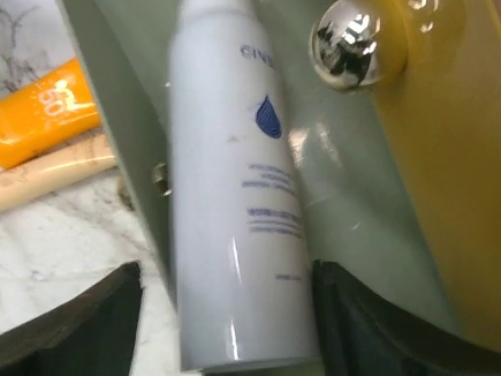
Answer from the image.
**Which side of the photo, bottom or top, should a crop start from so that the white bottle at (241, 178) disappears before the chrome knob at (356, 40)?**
bottom

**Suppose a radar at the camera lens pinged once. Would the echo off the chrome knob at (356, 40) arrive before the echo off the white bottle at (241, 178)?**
yes

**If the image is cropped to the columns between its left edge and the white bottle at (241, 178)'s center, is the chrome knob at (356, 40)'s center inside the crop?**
no

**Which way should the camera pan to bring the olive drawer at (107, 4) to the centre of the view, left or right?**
left

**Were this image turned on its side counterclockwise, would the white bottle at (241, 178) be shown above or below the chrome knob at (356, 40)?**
below

